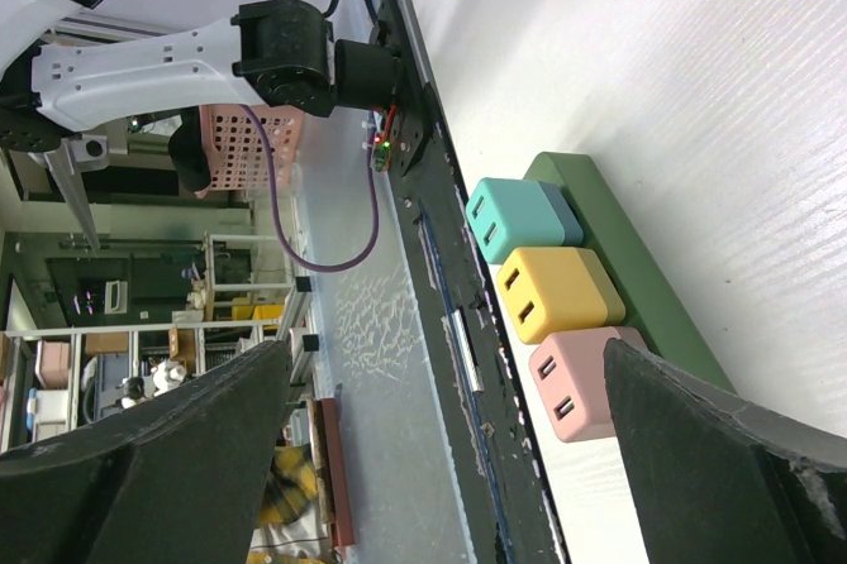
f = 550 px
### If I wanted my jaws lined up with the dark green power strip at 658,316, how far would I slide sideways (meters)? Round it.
0.09 m right or so.

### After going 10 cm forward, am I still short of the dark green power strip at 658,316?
no

